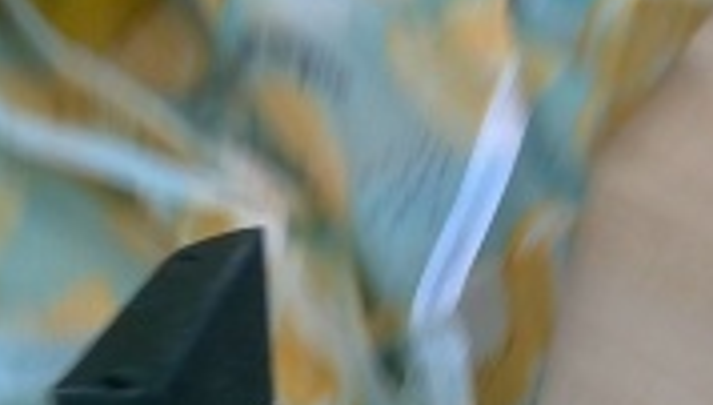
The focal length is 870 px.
extra camera distance the spot at pixel x=702, y=30 compared to the spot at pixel x=706, y=258:
0.042 meters
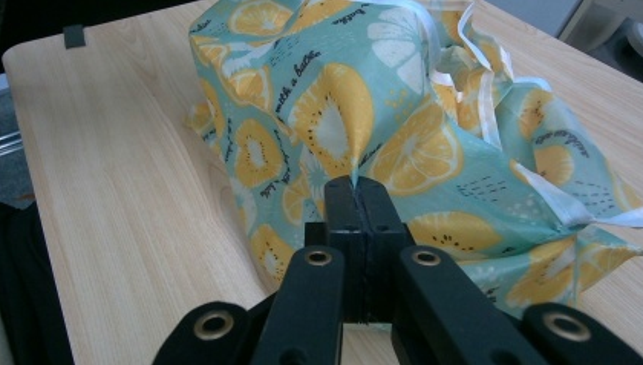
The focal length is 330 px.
extra camera distance the fabric seen at x=336, y=114 compared to the spot at pixel x=450, y=289:
0.079 meters
